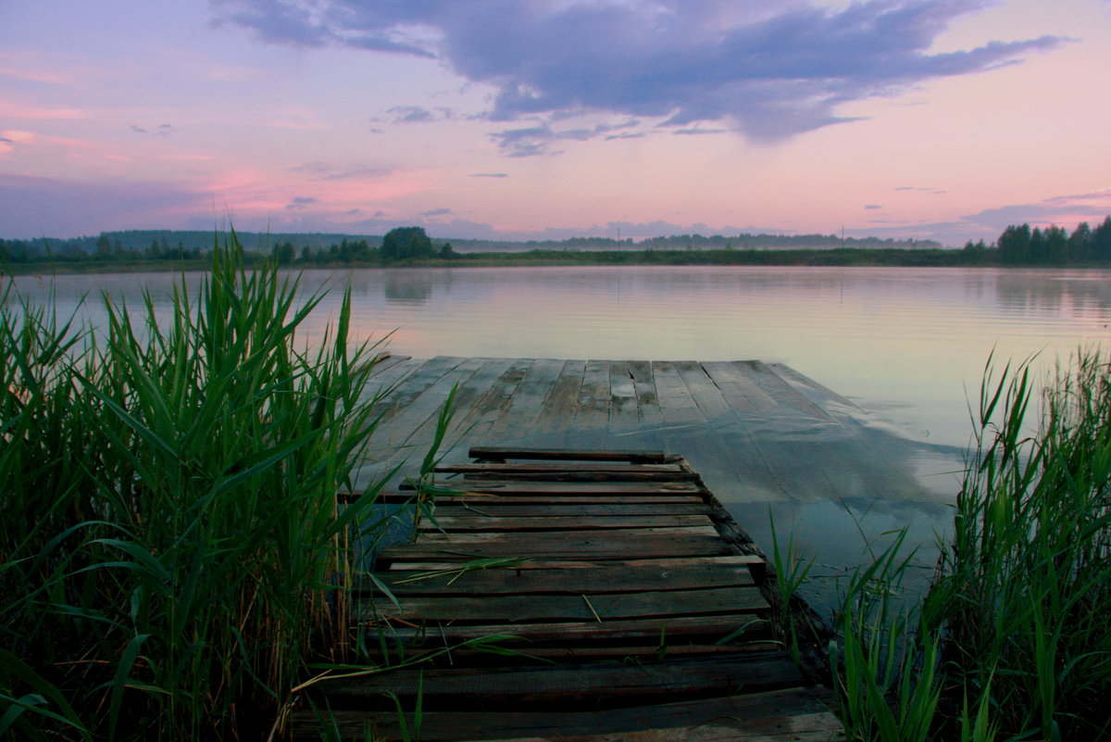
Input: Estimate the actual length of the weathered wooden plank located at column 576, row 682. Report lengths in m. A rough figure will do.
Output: 1.5
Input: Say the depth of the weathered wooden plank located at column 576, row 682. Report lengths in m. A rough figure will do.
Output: 2.7
